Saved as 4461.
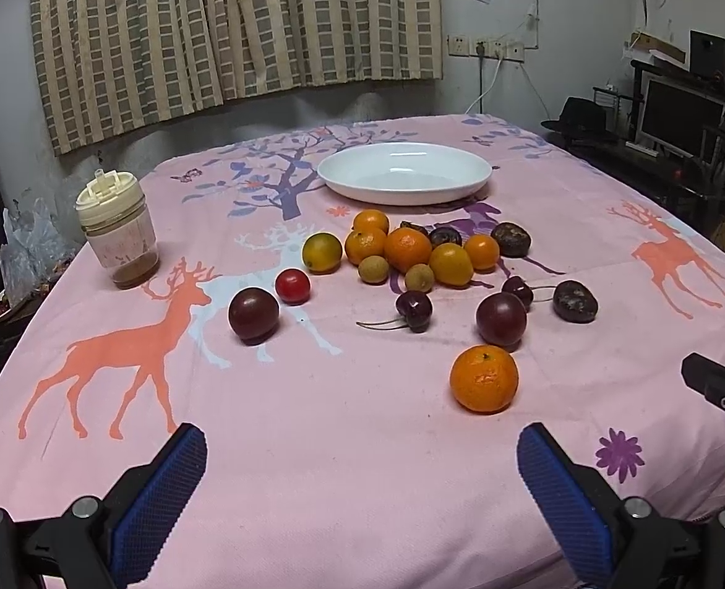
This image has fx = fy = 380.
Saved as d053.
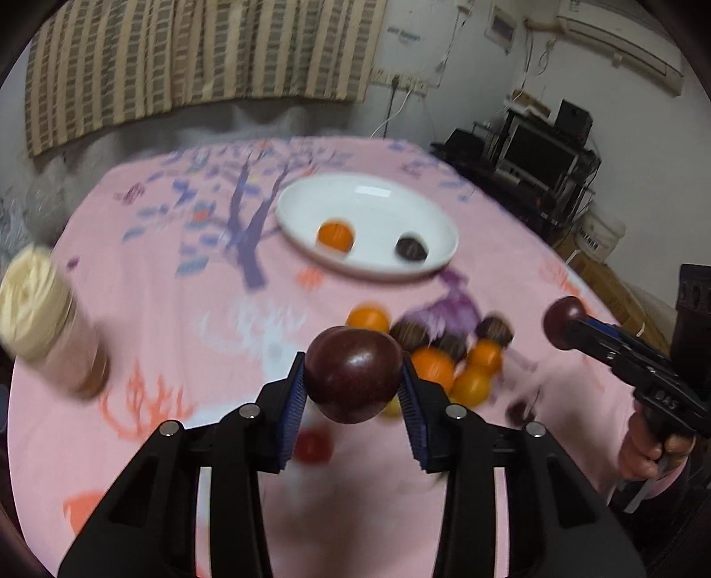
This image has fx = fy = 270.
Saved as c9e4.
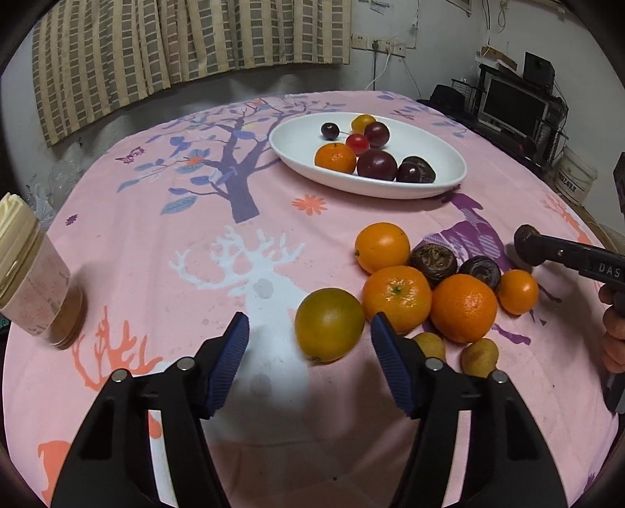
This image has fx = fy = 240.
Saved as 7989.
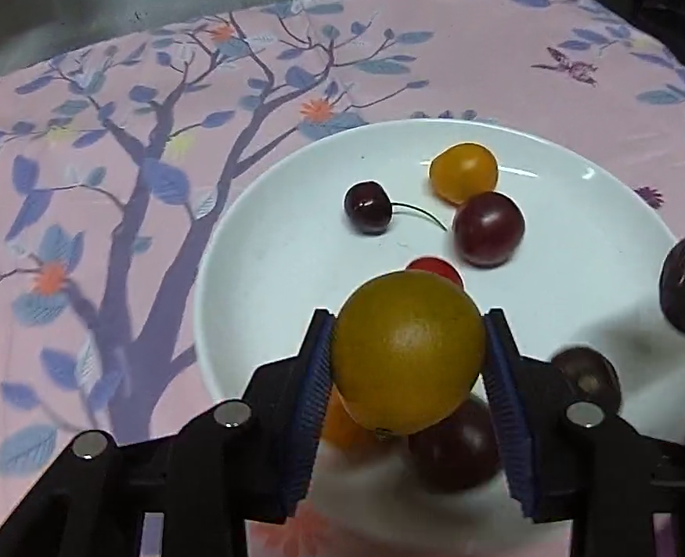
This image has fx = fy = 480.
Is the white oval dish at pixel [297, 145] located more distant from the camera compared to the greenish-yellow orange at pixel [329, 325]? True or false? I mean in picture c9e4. True
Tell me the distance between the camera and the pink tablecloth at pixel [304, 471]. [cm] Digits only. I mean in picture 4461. 19.6
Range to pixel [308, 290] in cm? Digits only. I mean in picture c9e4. 16.2
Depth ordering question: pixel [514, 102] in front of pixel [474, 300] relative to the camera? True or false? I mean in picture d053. False
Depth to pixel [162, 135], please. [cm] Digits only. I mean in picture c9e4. 38.8
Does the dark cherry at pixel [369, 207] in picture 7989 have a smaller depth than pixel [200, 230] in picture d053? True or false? True
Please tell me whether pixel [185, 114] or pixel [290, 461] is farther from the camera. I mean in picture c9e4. pixel [185, 114]
